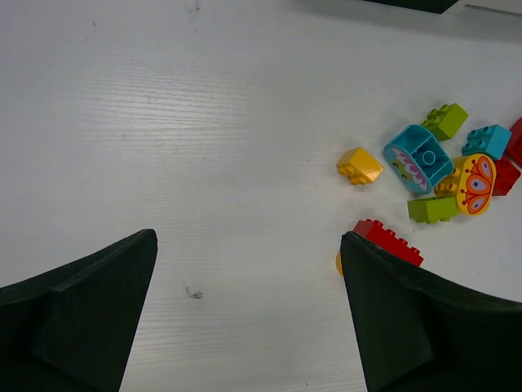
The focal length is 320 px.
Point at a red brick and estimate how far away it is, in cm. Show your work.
Position in the image: (390, 241)
Edge pixels: (358, 221), (422, 260)
Size in pixels = √((422 - 358)² + (260 - 221)²) = 75 px
Physical size ≈ 6.9 cm
Depth = focal length × physical size / size in pixels = 320 × 6.9 / 75 = 29.4 cm
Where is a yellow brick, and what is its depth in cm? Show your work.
Position in the image: (359, 165)
Edge pixels: (344, 154), (374, 180)
Size in pixels = √((374 - 344)² + (180 - 154)²) = 40 px
Physical size ≈ 3.9 cm
Depth = focal length × physical size / size in pixels = 320 × 3.9 / 40 = 31.2 cm
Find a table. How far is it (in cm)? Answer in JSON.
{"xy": [163, 122], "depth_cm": 29.7}
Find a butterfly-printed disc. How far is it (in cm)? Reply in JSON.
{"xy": [476, 184], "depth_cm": 31.2}
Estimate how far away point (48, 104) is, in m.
0.28
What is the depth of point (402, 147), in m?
0.31
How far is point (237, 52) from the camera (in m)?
0.31
